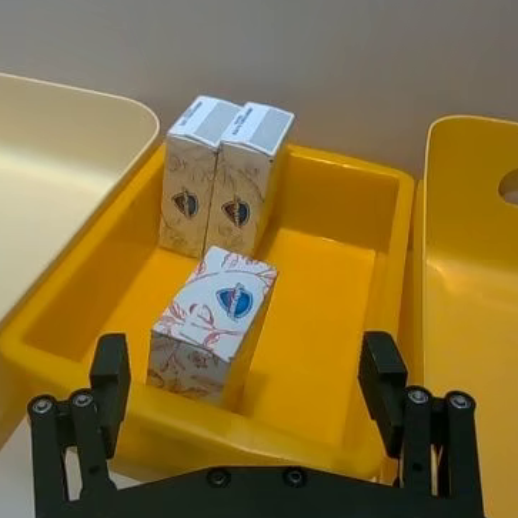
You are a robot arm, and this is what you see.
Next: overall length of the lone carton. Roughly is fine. roughly 3 inches
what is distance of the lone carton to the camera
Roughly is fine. roughly 9 inches
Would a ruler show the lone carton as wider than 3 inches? no
